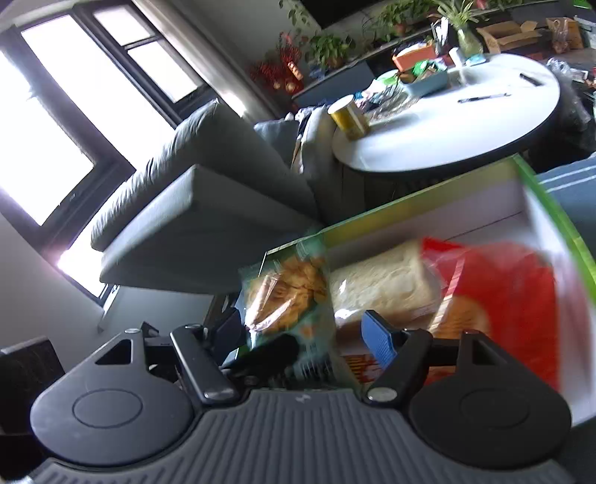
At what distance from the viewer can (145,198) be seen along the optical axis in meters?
0.513

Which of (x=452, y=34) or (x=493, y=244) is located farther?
(x=452, y=34)

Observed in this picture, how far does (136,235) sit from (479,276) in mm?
567

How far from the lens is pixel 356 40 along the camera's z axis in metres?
1.754

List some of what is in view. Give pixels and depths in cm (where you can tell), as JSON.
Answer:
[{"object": "bread pack", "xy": [383, 286], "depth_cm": 23.6}, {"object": "green chip bag", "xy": [294, 298]}, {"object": "red bag", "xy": [506, 298], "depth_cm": 12.4}, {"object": "box", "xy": [551, 208]}]

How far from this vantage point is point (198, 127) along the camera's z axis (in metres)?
0.436

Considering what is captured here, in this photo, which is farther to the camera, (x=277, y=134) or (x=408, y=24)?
(x=408, y=24)

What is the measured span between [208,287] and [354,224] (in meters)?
0.699

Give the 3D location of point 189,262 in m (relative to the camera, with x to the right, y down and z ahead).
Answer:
(-0.259, 0.033, 0.606)

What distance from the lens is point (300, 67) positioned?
6.297 feet

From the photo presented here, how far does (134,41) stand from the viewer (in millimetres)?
1348

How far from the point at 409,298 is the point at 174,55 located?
2.416 m

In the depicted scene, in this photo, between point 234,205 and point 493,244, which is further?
point 234,205

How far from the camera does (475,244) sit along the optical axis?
9.04 inches

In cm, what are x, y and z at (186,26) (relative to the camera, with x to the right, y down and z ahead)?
(-91.6, -175.6, 152.5)

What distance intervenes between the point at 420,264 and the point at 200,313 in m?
1.239

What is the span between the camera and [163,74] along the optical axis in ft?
5.207

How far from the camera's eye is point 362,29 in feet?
5.468
